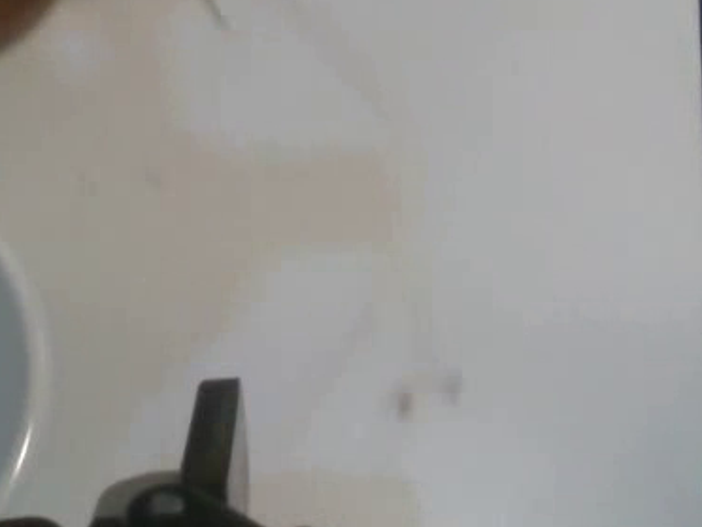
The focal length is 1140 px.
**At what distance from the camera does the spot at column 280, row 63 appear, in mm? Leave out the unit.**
475

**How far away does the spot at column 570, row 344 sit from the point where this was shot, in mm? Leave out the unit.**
456

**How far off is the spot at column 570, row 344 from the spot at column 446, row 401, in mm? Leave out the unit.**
58

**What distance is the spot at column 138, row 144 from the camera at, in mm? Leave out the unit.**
444

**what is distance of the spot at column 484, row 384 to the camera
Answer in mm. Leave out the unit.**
440

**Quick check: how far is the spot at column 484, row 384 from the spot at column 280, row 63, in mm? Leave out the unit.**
156

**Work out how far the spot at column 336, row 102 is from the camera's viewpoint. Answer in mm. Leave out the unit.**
474

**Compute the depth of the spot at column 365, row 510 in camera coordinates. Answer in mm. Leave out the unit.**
409

